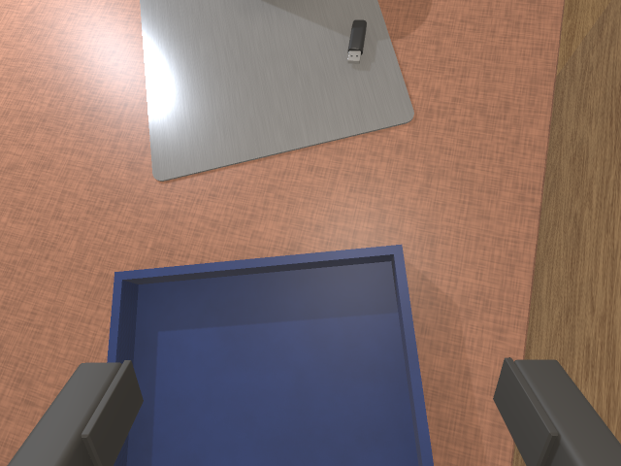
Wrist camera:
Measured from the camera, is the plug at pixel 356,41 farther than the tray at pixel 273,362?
Yep.
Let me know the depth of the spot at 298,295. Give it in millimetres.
Depth: 326 millimetres.
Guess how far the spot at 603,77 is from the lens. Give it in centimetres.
Estimated at 96.3 centimetres.
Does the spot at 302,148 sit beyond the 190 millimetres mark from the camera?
Yep.
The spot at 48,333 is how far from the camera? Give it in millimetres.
Roughly 347 millimetres.
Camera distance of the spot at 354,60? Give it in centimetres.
I'd say 38.1 centimetres.
